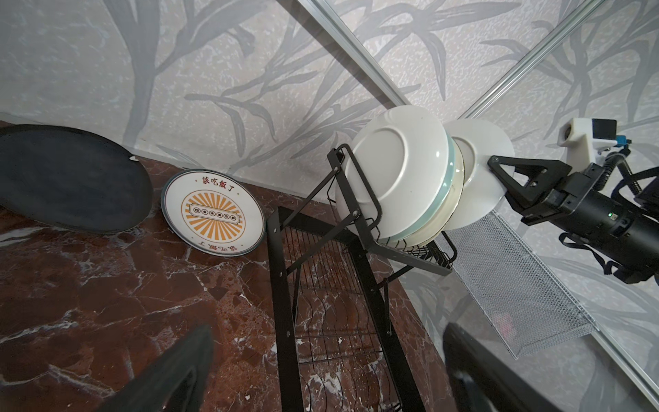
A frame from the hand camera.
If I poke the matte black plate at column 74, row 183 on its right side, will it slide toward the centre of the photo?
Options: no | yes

no

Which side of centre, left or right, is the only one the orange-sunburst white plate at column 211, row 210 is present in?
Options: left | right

left

